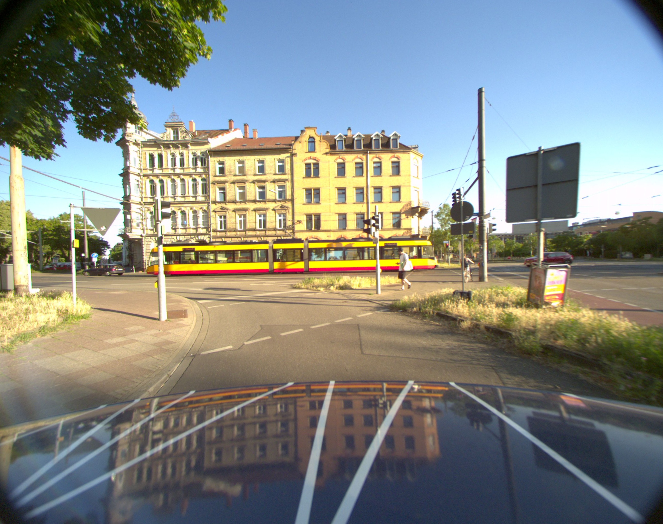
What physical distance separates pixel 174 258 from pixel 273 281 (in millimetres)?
14933

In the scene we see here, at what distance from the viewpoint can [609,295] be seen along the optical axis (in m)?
8.26

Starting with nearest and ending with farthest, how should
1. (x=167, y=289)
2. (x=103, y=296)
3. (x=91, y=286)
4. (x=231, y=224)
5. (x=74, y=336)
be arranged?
(x=74, y=336), (x=103, y=296), (x=167, y=289), (x=91, y=286), (x=231, y=224)

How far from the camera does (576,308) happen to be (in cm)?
604

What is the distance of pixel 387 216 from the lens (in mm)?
30125

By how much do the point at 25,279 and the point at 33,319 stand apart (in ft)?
20.9

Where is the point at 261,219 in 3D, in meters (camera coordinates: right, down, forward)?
(-9.42, -5.96, 30.68)

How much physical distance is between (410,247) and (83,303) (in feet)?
78.8

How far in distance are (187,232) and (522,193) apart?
3477 centimetres

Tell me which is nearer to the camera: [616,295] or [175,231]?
[616,295]

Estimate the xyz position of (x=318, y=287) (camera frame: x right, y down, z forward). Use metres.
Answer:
(-0.74, 1.18, 11.80)

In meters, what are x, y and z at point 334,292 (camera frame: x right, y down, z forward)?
(0.08, 1.27, 10.67)

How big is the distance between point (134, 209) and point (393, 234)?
110ft

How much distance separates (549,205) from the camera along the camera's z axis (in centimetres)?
531

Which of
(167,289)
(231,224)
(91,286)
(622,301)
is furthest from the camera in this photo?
(231,224)

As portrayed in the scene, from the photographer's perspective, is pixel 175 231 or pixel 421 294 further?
pixel 175 231

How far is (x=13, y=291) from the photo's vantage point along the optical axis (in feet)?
33.7

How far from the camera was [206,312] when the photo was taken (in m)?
7.71

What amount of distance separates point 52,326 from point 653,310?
47.6 feet

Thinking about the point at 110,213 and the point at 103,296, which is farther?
the point at 103,296

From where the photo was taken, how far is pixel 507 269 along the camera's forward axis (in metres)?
22.0

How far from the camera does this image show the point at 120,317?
665 centimetres

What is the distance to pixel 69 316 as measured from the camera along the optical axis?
578 cm
